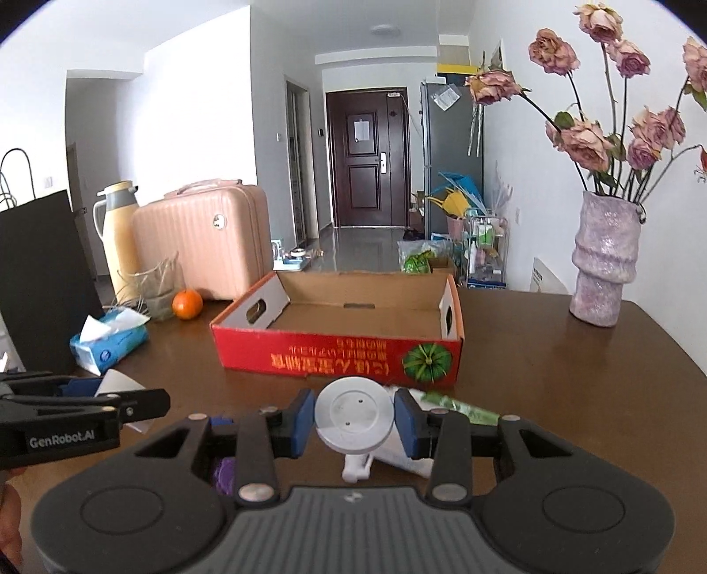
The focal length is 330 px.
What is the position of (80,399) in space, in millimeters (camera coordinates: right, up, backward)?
(-129, -38, -111)

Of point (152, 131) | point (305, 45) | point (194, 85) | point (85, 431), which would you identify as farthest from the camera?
point (305, 45)

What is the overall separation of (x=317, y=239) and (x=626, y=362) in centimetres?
416.1

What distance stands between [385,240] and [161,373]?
3.927 m

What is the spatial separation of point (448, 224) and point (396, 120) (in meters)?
2.414

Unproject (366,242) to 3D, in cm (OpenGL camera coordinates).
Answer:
(15.6, 98.8, -414.6)

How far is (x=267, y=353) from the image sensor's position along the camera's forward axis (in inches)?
16.43

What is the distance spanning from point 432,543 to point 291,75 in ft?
13.581

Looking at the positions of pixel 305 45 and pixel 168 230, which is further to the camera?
pixel 305 45

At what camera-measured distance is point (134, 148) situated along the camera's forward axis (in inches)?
103.51

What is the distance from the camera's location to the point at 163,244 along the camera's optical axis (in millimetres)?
611

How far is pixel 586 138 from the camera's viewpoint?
285 mm

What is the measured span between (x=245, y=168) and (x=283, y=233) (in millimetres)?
918

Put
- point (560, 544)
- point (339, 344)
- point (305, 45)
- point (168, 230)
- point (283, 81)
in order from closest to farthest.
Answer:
point (560, 544) → point (339, 344) → point (168, 230) → point (283, 81) → point (305, 45)

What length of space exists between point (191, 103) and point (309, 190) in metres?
1.930

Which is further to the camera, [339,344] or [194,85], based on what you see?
[194,85]

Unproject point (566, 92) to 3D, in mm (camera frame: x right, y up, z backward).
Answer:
(803, 860, -826)

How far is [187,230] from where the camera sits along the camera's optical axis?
1.932 feet

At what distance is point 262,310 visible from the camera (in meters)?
0.561

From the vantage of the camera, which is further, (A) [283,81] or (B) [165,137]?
(A) [283,81]

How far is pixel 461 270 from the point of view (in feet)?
7.471

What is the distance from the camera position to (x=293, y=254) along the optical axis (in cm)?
316.9

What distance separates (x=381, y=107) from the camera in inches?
157.17
